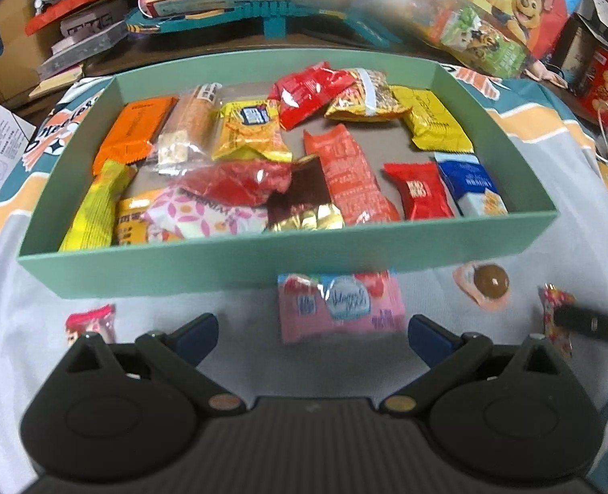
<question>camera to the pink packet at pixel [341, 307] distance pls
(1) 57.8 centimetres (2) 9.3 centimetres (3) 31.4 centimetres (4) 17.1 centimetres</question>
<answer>4</answer>
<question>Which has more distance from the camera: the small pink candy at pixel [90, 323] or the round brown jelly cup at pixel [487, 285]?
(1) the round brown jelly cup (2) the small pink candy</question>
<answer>1</answer>
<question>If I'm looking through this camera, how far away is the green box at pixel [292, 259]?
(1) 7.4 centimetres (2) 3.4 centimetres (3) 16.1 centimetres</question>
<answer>3</answer>
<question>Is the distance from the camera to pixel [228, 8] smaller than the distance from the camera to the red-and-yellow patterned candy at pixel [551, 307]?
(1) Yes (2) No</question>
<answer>2</answer>
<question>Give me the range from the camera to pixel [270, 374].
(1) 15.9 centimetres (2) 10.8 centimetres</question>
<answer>1</answer>
